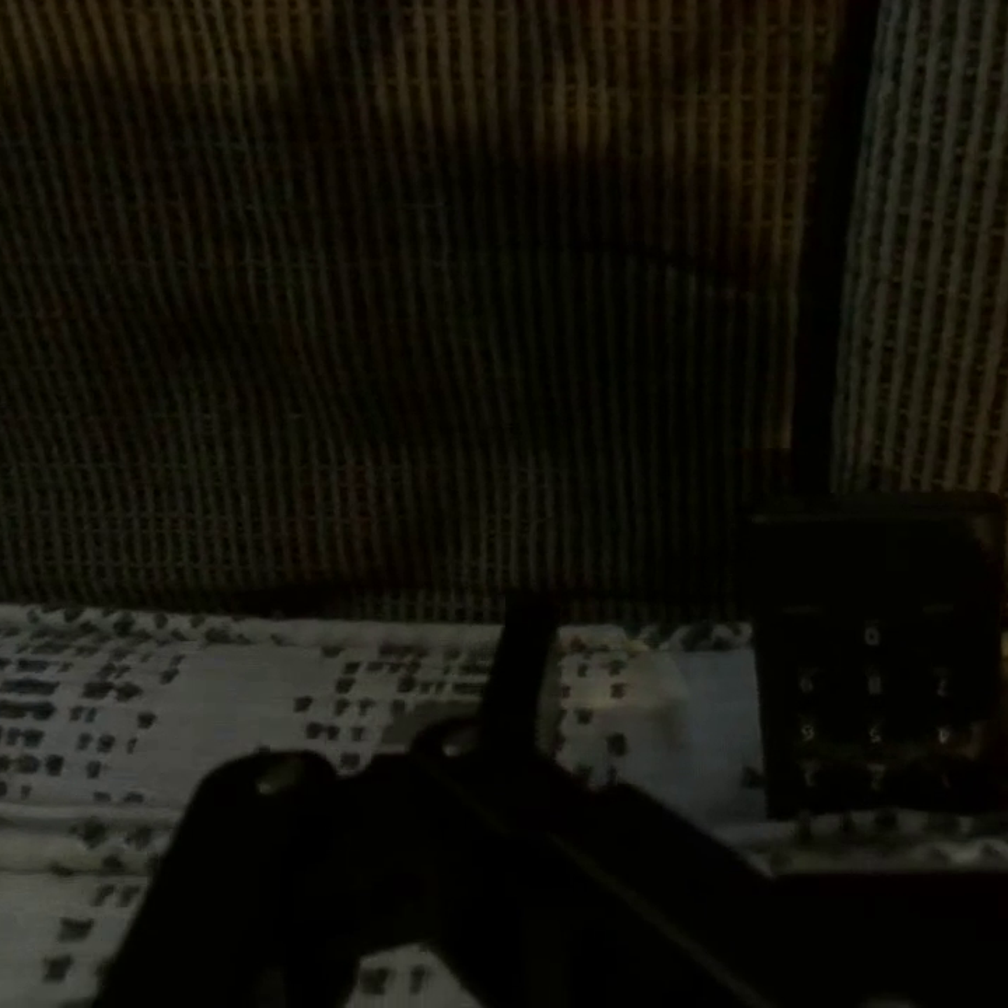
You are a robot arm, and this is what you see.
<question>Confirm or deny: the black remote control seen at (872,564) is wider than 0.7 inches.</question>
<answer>yes</answer>
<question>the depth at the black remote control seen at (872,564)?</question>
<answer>194 millimetres</answer>
